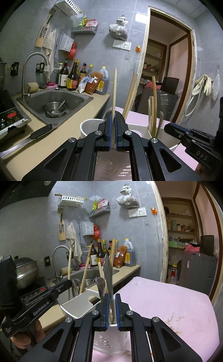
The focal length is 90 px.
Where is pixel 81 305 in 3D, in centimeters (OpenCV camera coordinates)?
(-6.6, 7.2, 17.8)

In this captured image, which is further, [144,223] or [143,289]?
[144,223]

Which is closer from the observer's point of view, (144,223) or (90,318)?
(90,318)

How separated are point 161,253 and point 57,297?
0.764 meters

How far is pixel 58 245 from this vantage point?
2.111 feet

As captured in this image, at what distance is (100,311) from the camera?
0.265 ft

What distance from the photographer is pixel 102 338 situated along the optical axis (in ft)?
0.343

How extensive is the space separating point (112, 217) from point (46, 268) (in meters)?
0.821

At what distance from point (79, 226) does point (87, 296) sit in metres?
0.857

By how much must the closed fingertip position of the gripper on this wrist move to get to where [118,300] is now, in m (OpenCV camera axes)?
(0.008, -0.004, -0.028)

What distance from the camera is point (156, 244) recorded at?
63.0 cm

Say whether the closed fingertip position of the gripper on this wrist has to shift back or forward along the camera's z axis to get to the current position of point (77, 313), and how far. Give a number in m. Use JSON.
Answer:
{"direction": "forward", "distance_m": 0.036}

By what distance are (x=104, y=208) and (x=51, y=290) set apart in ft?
2.909

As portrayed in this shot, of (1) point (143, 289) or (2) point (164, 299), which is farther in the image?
(1) point (143, 289)

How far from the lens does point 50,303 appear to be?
9.0 cm

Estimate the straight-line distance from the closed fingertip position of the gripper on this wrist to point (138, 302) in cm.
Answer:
21.0

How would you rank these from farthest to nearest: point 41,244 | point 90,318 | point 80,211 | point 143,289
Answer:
point 80,211 > point 41,244 > point 143,289 > point 90,318

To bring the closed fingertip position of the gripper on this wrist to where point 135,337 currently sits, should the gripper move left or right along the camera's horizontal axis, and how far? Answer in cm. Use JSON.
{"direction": "right", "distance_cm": 1.6}

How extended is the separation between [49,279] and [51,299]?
0.687 meters

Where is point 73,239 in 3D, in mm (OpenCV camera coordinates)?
(-349, -321, 705)

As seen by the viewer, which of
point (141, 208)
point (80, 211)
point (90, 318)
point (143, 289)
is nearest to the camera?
point (90, 318)

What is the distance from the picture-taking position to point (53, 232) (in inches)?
22.51

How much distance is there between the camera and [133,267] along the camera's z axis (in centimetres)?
73.3

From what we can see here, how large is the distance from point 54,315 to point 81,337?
299 mm

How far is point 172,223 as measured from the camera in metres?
1.253

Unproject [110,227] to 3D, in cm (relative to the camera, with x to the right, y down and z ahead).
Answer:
(-0.8, -51.0, 84.1)

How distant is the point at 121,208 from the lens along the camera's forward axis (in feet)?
2.214
